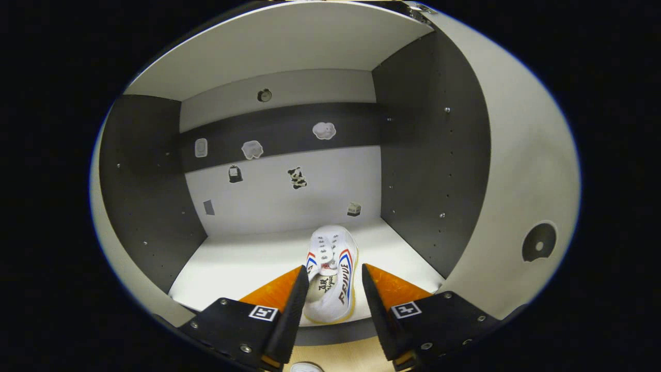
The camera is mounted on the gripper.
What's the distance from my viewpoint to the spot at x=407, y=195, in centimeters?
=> That's 28.5 centimeters.
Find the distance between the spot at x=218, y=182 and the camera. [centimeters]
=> Roughly 31.6 centimeters.
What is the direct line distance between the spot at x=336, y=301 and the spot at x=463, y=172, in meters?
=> My estimate is 0.220 meters.
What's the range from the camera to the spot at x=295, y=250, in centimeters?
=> Somewhere near 31.0 centimeters.
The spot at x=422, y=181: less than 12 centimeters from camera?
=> Nope
